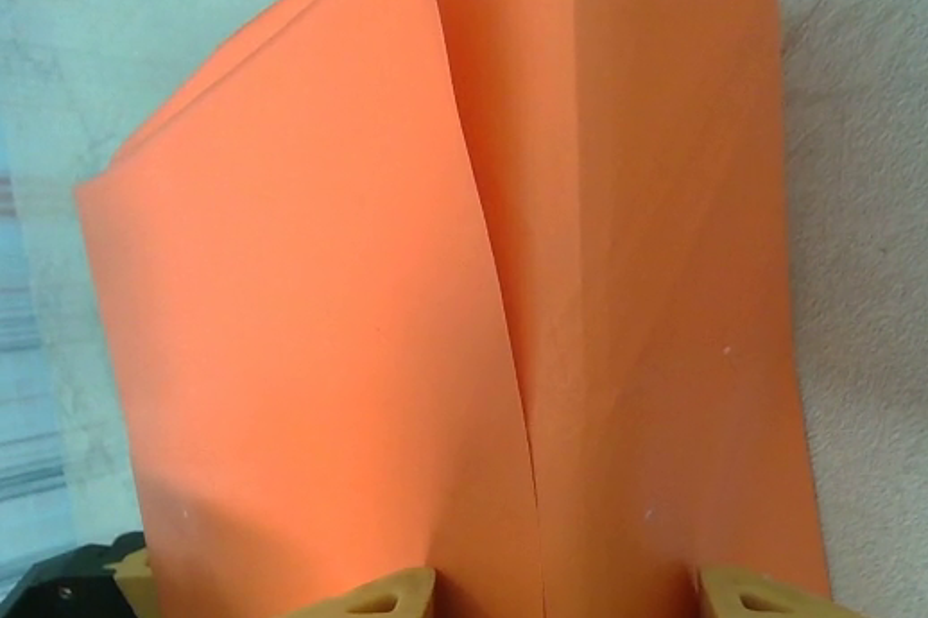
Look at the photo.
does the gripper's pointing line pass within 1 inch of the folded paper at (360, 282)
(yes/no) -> No
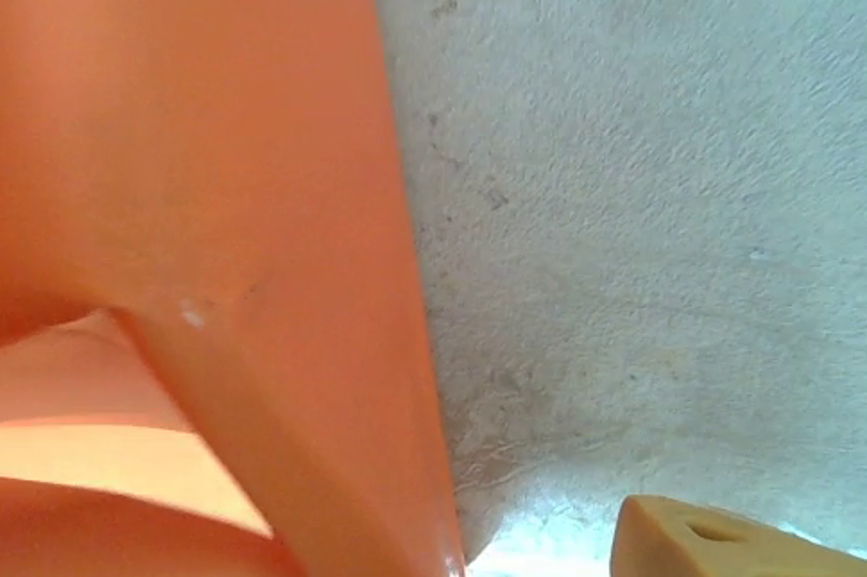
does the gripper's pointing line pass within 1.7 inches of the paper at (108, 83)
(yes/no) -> No
